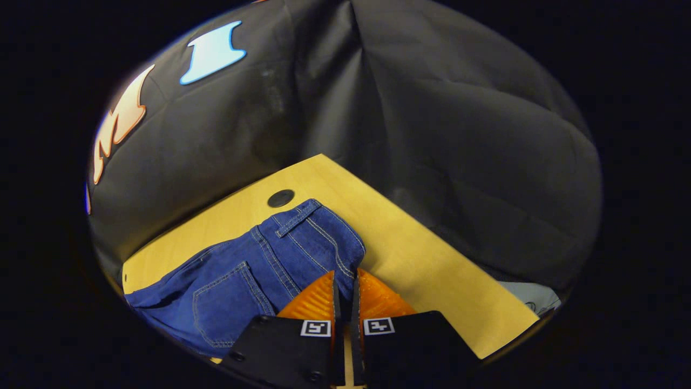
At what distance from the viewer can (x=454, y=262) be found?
4.97 inches

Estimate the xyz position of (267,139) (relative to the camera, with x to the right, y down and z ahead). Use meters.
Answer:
(-0.166, -0.143, 0.318)

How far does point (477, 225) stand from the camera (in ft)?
1.26

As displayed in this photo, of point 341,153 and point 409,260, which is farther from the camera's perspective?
point 341,153

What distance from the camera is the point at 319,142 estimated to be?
40.9 cm

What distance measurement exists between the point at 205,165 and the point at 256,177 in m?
0.12

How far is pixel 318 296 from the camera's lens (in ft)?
0.30

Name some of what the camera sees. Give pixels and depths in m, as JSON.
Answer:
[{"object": "waist", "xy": [313, 237], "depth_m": 0.171}, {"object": "back pocket", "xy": [227, 302], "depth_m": 0.108}]

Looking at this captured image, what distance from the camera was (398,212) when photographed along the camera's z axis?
191 millimetres

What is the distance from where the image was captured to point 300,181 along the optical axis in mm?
279

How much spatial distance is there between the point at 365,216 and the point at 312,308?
0.13m

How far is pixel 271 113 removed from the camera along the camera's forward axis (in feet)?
0.99

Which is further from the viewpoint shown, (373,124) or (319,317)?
(373,124)

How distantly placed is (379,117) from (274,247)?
48.2cm

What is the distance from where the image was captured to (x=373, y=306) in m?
0.08

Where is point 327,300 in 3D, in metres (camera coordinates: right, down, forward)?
(-0.011, 0.070, 0.088)

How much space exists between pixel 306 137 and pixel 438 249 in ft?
1.24

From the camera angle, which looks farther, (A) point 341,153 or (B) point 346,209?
(A) point 341,153
